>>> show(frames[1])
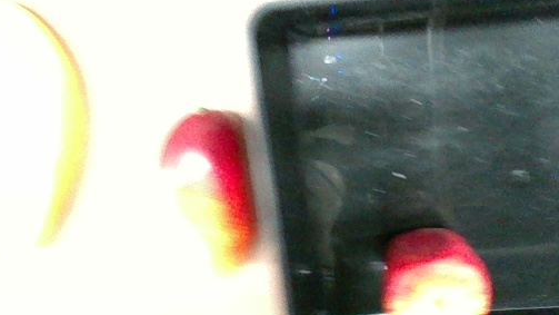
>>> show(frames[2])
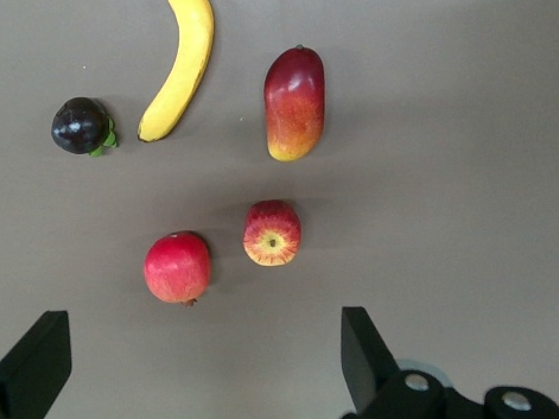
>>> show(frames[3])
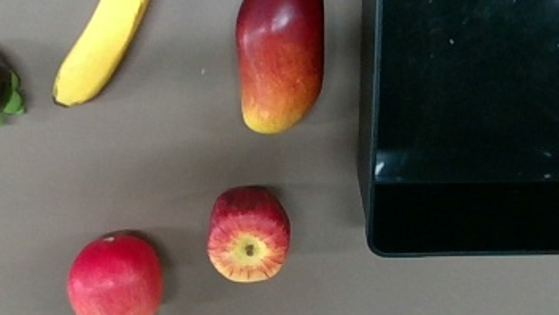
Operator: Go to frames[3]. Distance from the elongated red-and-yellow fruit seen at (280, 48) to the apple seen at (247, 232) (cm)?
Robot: About 14.0 cm
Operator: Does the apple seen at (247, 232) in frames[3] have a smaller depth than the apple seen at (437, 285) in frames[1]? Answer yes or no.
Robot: No
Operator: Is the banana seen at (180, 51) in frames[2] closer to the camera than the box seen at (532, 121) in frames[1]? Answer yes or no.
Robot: No
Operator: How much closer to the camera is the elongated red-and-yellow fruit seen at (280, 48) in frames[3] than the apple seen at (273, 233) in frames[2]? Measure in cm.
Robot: 7.2 cm
